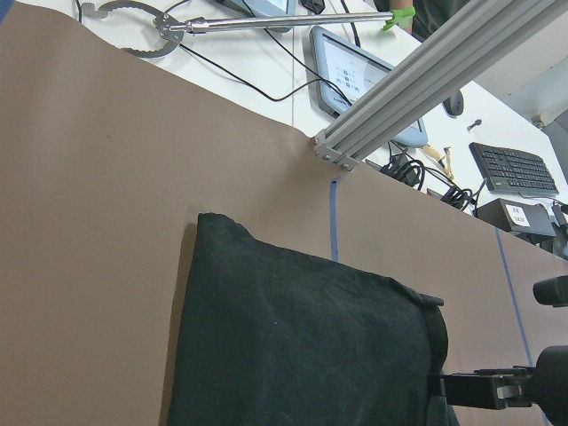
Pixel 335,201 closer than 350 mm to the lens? No
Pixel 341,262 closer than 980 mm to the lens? Yes
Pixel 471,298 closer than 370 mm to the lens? No
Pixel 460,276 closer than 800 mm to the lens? Yes
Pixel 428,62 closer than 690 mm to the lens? Yes
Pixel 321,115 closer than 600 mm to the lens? No
